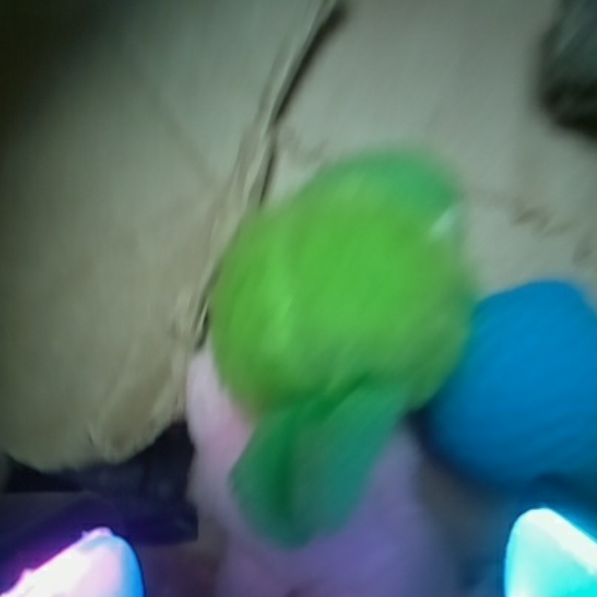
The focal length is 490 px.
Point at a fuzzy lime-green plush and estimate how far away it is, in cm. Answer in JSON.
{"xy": [342, 311], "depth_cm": 6.6}
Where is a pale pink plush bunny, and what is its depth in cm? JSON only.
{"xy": [348, 574], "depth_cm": 8.5}
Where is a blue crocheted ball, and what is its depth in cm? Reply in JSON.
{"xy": [541, 383], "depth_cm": 8.2}
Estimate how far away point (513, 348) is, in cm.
8.3
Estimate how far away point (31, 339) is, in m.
0.122
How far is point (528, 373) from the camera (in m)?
0.082
